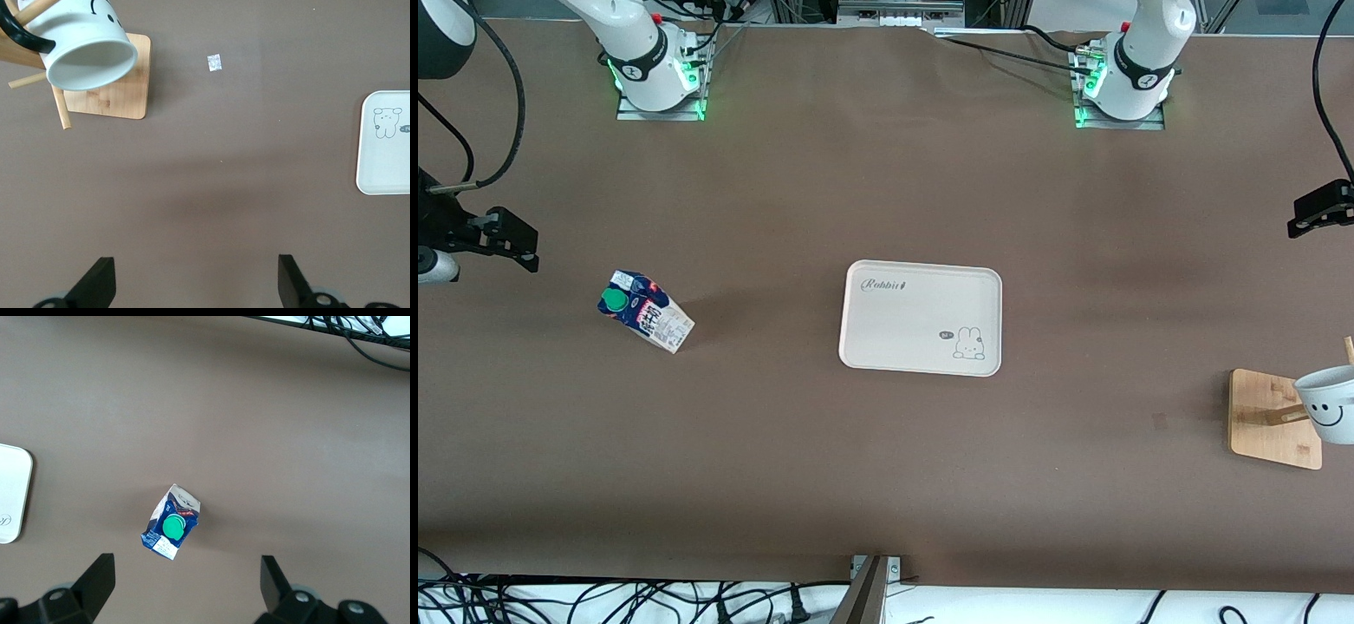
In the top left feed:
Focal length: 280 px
Aligning the TCP with the cup @ 85,37 requires a shift to the left.
The end-effector-frame vertical offset from the gripper line to the cup @ 85,37 comes out to 166 millimeters up.
